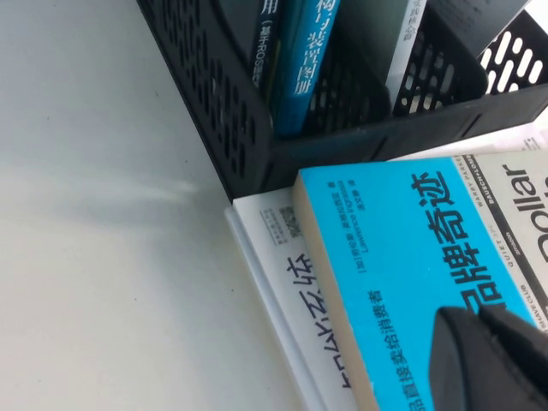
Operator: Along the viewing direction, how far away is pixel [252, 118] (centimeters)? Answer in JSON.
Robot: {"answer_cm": 30.2}
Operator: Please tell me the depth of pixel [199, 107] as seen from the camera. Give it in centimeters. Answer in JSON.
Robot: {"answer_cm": 38.5}
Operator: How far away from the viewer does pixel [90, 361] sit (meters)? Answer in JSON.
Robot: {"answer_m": 0.299}
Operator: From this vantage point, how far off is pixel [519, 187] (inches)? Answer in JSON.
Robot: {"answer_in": 13.9}
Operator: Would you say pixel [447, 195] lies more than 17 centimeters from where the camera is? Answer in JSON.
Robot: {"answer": true}
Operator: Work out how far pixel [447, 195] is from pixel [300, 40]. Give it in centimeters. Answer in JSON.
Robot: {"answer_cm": 13.8}
